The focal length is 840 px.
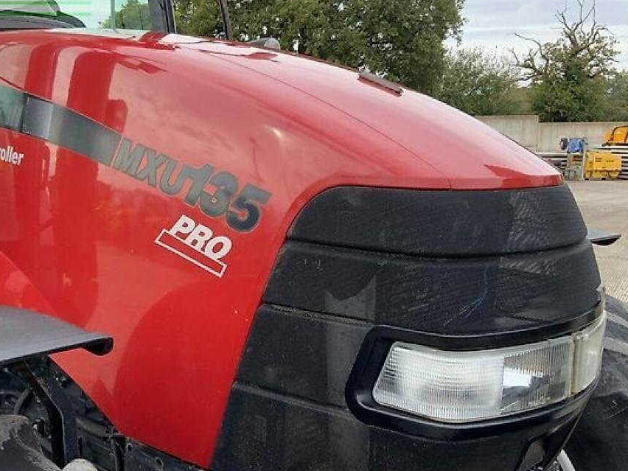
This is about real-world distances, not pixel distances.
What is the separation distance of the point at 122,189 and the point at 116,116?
0.47 feet

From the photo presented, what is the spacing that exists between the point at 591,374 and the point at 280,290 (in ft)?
2.12

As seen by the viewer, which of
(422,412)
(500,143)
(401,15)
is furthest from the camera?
(401,15)

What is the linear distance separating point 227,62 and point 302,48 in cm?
2389

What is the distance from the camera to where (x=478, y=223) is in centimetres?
141

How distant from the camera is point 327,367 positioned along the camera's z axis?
4.66 feet

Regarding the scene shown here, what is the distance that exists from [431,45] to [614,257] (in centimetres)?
1920

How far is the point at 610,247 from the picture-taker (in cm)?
995

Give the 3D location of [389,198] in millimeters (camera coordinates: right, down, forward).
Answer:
(124, -60, 1400)

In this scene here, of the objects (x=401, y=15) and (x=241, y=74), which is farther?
(x=401, y=15)

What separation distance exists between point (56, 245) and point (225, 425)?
1.70 feet

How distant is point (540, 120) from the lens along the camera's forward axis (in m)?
39.6

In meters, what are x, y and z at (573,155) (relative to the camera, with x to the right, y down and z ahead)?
(6.85, -2.11, 22.86)

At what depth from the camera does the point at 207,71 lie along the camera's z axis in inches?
63.6

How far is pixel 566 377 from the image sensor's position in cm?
153

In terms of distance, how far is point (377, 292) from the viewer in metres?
1.38

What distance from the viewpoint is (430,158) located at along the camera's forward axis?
57.5 inches

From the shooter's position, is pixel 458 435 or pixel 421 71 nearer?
pixel 458 435

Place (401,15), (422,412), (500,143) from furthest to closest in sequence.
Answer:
(401,15)
(500,143)
(422,412)

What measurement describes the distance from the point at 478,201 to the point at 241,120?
1.44 feet

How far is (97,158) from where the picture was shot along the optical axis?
1.63m

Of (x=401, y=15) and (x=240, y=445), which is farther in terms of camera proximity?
(x=401, y=15)

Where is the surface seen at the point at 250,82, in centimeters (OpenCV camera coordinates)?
(-12, -28, 158)
